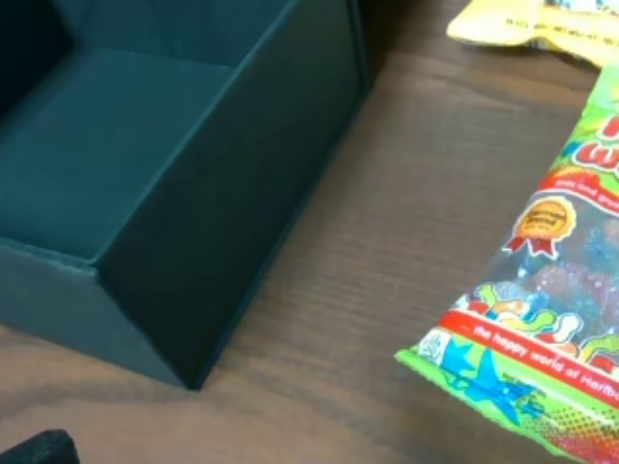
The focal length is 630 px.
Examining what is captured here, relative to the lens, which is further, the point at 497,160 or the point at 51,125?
the point at 51,125

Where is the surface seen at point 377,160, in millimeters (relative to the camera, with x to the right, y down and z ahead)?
(33, -34, 297)

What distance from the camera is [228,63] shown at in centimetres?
35.7

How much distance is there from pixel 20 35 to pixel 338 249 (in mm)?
232

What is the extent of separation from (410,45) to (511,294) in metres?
0.18

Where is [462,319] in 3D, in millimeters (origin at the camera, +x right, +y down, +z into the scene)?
(53, 30, 212)

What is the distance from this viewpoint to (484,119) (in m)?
0.30

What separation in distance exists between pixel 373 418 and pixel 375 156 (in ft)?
0.42

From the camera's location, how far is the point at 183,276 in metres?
0.22

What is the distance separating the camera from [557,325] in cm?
20.2

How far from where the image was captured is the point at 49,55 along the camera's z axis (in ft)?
1.28

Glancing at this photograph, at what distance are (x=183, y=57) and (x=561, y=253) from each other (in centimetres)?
24.6

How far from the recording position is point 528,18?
0.31 meters

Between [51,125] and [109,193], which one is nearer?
[109,193]

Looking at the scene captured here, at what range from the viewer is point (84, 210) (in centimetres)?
31.5

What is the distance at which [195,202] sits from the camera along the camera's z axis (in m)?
0.22

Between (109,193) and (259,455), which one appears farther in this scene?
(109,193)

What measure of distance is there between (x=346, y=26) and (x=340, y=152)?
0.06 meters

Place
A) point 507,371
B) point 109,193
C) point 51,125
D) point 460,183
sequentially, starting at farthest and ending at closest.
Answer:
point 51,125 → point 109,193 → point 460,183 → point 507,371

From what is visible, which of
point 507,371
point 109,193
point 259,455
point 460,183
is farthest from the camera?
point 109,193

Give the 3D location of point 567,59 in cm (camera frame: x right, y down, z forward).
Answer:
(13.4, -9.0, 31.5)

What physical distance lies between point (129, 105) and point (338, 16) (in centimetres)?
13.7

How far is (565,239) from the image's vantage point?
8.78 inches
